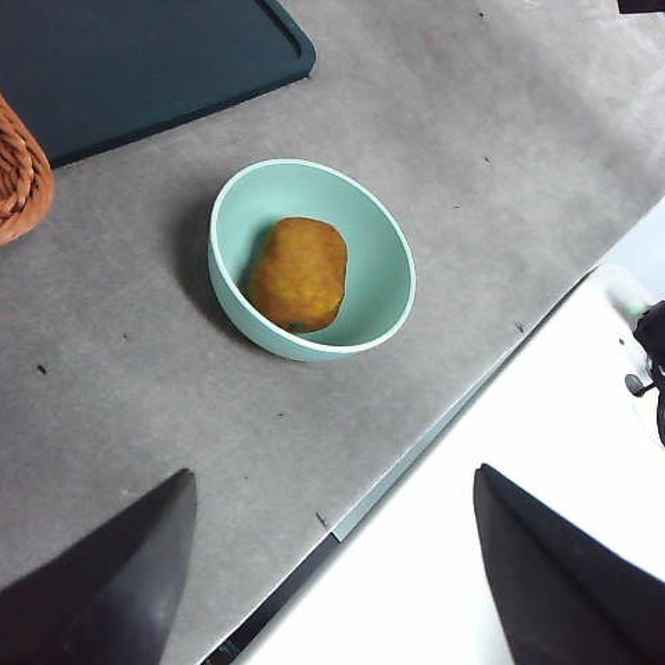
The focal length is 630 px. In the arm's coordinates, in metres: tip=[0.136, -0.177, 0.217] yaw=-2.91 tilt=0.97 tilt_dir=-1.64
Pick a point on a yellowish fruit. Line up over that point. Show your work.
Yellowish fruit: pixel (297, 272)
Spot straight below the gripper: (162, 619)
Offset right in the image ≈ 0.038 m
Offset up in the image ≈ 0.167 m
Image right, in the arm's axes = (cos(yaw), sin(yaw)) = (cos(-2.91), sin(-2.91)) = (-0.973, -0.230)
Image up, in the arm's axes = (-sin(yaw), cos(yaw)) = (0.230, -0.973)
Move = offset right · image right + offset up · image up = 0.038 · (-0.973, -0.230) + 0.167 · (0.230, -0.973) = (0.001, -0.171) m
New position = tip + move = (0.136, -0.177) + (0.001, -0.171) = (0.137, -0.348) m
Distance to move = √(0.001² + (-0.171)²) = 0.171 m
Lined up to begin with (within 0.02 m)? 0.171 ≥ 0.02, so no
